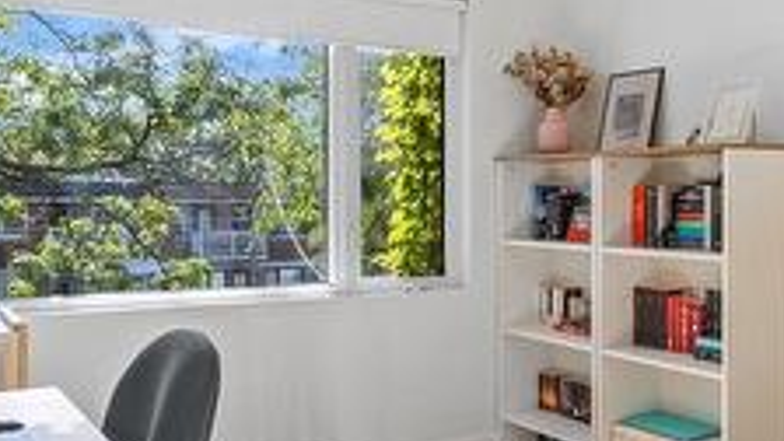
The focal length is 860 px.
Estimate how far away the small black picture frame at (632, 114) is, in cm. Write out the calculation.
Endpoints: (637, 68), (624, 151)
Actual span ≈ 34.3 cm
Span in pixels = √((637 − 624)² + (151 − 68)²) = 84 px
Depth = focal length × actual span ÷ span in pixels = 860 × 34.3 ÷ 84 = 351.2 cm
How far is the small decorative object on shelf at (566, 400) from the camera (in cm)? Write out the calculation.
Endpoints: (536, 396), (591, 396)
Actual span ≈ 23.7 cm
Span in pixels = 591 − 536 = 55 px
Depth = focal length × actual span ÷ span in pixels = 860 × 23.7 ÷ 55 = 370.6 cm
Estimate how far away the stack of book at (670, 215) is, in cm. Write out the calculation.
Endpoints: (629, 215), (722, 215)
Actual span ≈ 33.3 cm
Span in pixels = 722 − 629 = 93 px
Depth = focal length × actual span ÷ span in pixels = 860 × 33.3 ÷ 93 = 307.9 cm
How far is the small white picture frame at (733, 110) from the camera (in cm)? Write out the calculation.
Endpoints: (731, 86), (731, 144)
Actual span ≈ 20.5 cm
Span in pixels = 144 − 86 = 58 px
Depth = focal length × actual span ÷ span in pixels = 860 × 20.5 ÷ 58 = 304.0 cm
